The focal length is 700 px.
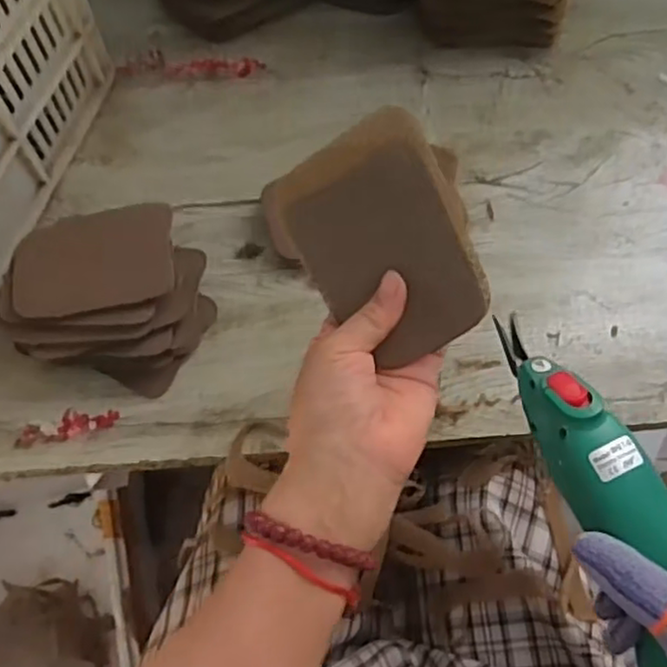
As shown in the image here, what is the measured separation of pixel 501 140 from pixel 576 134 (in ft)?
0.229

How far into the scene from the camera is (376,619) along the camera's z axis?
54.1cm

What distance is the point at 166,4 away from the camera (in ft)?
2.288

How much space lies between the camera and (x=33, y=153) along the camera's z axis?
1.915 feet

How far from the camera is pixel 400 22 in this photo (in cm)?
70.4

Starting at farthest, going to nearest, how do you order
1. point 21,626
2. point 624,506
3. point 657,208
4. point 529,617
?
point 21,626 → point 657,208 → point 529,617 → point 624,506

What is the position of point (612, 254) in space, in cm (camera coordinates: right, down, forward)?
(23.0, -6.5, 55.3)

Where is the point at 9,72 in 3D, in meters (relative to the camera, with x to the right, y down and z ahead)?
(-0.234, -0.190, 0.545)

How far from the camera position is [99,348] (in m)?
0.497

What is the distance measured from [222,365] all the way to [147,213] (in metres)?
0.120

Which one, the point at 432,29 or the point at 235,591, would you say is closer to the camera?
the point at 235,591

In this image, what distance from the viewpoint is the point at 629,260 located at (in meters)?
0.550

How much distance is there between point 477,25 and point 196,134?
27.8cm

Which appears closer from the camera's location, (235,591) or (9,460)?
(235,591)

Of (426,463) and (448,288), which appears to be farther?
(426,463)

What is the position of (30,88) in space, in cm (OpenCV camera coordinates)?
(-23.0, -18.8, 57.2)

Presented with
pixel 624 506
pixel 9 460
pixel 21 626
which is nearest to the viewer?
pixel 624 506

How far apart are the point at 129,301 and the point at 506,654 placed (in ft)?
1.137

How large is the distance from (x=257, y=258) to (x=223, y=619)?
314mm

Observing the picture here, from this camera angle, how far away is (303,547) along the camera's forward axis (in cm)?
32.0

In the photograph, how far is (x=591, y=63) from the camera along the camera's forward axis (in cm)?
65.7

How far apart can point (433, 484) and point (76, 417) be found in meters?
0.260

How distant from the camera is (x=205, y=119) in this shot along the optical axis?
65.0cm
